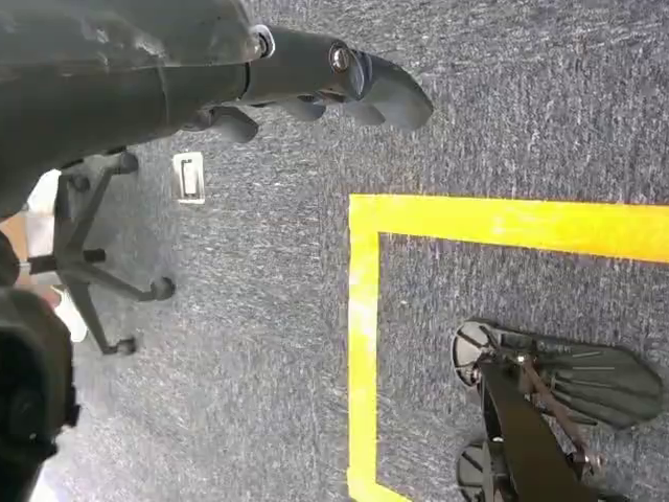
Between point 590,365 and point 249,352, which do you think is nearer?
point 590,365

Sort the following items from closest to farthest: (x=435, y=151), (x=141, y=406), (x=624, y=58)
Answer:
(x=624, y=58)
(x=435, y=151)
(x=141, y=406)

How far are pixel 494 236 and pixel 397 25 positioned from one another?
27.0 centimetres

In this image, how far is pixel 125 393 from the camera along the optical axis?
1.015 m

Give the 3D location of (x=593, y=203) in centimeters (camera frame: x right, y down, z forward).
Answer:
(24.3, -4.5, 42.6)

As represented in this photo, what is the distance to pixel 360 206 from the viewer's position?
1.926 feet

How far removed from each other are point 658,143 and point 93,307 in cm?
103.7

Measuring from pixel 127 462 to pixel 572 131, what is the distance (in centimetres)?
112.6

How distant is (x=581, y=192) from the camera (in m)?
0.431

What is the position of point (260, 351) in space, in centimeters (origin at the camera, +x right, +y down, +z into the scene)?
(-12.1, 16.5, 73.0)

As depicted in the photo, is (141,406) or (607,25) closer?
(607,25)

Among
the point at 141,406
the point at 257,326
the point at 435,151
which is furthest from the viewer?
the point at 141,406

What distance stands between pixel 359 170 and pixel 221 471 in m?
0.612

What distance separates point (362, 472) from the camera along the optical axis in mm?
623

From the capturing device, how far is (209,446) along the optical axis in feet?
2.735

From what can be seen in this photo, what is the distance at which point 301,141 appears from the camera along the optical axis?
25.08 inches

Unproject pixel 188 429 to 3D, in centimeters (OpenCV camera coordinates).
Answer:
(-28.8, 35.3, 87.1)

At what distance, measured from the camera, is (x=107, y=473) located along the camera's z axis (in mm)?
1104

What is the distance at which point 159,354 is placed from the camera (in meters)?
0.914

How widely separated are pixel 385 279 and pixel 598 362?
0.811 ft

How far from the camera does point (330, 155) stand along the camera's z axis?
608 mm

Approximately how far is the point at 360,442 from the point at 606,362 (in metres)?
0.339

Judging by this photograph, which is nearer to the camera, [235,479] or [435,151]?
[435,151]
